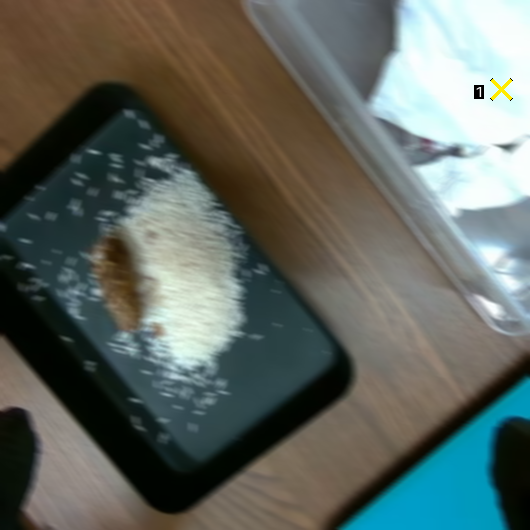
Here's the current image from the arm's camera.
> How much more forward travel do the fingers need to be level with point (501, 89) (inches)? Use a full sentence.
The along-axis distance from the fingertips to point (501, 89) works out to 9.9 in.
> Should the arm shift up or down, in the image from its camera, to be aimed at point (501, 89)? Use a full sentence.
In image space, the end effector points at point (501, 89) after moving up.
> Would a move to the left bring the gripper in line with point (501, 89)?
No
